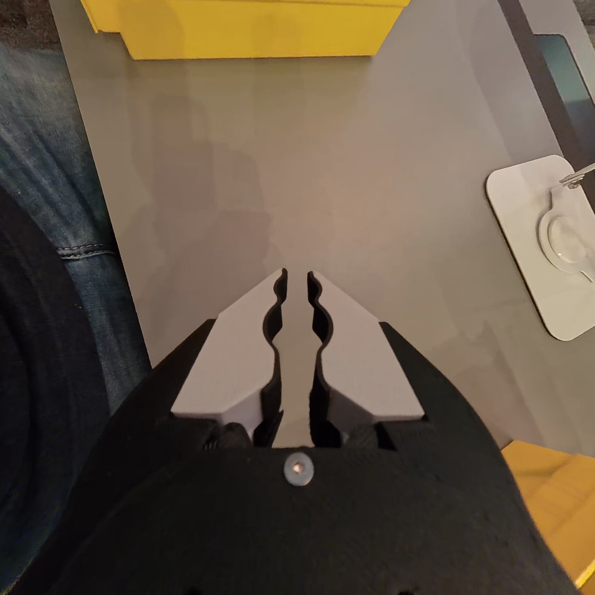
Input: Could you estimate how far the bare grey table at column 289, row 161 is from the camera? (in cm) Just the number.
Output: 25
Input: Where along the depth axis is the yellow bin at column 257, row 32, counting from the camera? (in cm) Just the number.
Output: 24
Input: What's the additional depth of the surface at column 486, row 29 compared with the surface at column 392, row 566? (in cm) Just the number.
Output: 32
